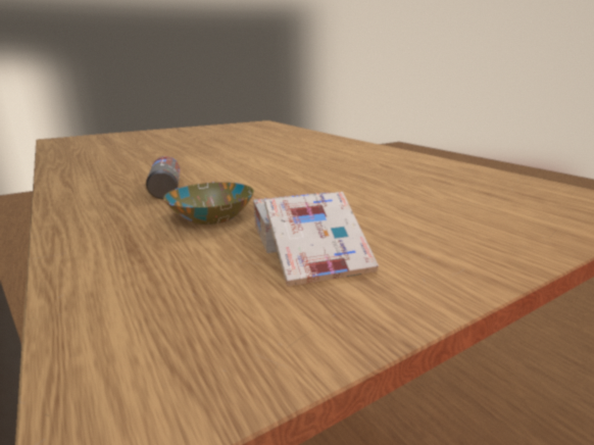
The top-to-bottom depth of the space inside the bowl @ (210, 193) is 0.036m.
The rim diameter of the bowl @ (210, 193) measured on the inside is 0.130m.
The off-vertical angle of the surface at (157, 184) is 0°.
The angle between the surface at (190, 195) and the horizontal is 52°.
